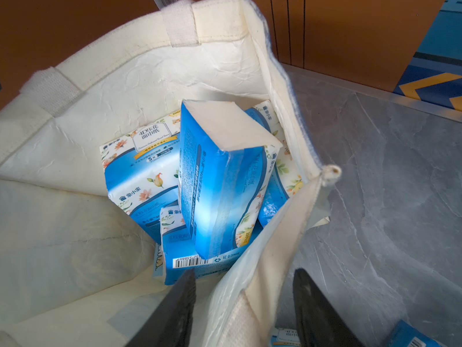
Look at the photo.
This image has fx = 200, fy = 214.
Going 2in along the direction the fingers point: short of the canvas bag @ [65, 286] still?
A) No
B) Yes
B)

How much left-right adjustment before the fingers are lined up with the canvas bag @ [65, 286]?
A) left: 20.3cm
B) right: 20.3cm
A)

